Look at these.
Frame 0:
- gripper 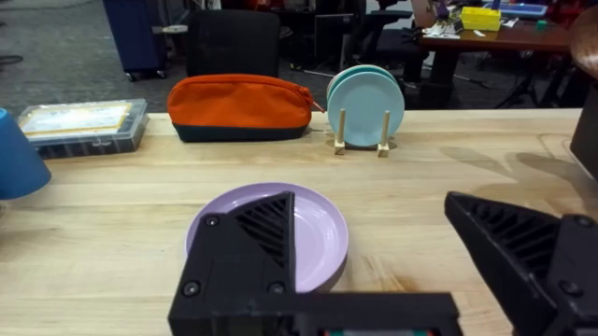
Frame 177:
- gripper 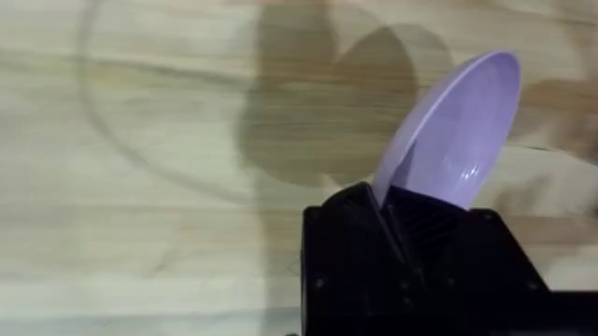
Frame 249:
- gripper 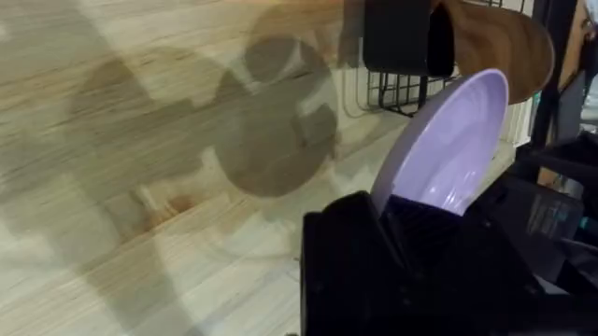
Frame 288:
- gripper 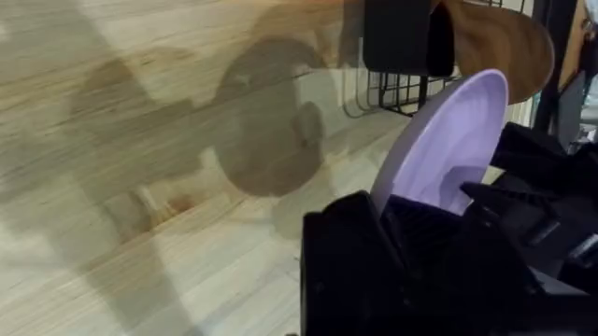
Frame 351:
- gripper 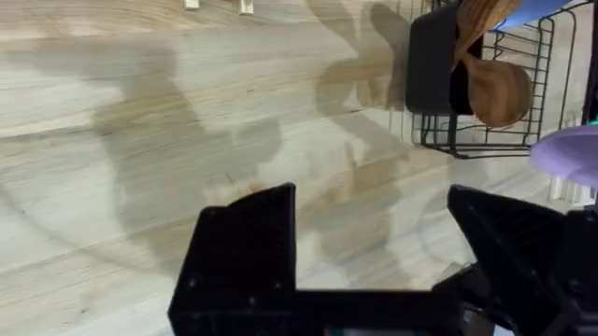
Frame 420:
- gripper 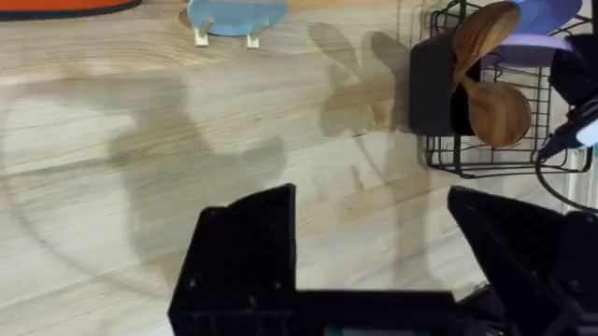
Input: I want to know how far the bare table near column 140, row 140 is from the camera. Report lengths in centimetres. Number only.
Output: 42.3
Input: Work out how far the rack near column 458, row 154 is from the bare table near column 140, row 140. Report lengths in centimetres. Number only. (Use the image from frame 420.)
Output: 45.9
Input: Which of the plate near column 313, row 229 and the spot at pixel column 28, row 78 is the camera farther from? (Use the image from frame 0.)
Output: spot at pixel column 28, row 78
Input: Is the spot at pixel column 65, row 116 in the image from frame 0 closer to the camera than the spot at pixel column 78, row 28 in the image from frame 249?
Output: no
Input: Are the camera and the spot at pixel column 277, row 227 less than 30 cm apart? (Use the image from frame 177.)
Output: no
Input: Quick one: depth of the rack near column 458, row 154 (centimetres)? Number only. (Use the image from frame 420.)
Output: 53.0
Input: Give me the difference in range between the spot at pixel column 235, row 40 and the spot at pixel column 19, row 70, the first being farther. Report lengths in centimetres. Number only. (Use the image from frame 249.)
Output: 10.1
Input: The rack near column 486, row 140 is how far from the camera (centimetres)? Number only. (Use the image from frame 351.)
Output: 70.4
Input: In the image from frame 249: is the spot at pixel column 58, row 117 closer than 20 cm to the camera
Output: no
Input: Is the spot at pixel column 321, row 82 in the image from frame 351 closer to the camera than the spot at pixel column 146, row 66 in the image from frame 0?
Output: yes
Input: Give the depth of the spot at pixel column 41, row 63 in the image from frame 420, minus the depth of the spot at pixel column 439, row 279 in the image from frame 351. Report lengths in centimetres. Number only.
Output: -32.1
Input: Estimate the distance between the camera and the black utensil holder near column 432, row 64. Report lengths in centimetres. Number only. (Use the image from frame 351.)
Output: 49.2
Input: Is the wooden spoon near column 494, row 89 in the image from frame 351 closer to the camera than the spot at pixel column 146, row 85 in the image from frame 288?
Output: no
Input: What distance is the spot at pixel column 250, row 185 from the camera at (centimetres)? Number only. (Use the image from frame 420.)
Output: 48.8
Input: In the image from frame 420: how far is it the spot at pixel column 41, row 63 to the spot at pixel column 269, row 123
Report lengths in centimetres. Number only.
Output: 27.5
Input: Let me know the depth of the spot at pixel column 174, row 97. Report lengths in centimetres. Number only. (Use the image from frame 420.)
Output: 43.7
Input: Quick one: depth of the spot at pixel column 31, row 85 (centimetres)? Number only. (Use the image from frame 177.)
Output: 30.2
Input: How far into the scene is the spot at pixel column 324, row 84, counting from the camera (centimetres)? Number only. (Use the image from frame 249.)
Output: 43.9
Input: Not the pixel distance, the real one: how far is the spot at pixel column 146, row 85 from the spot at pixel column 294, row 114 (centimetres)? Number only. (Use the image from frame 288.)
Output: 17.6
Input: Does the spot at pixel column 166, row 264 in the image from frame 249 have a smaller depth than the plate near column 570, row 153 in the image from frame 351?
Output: yes
